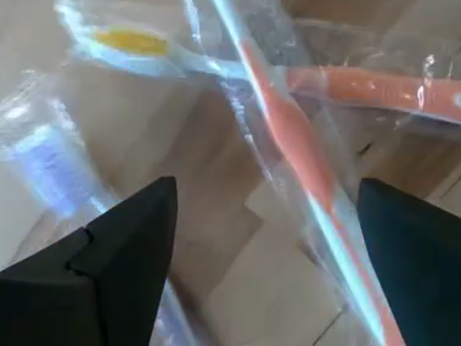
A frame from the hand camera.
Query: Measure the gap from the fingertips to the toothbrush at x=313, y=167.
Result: That's about 24 mm.
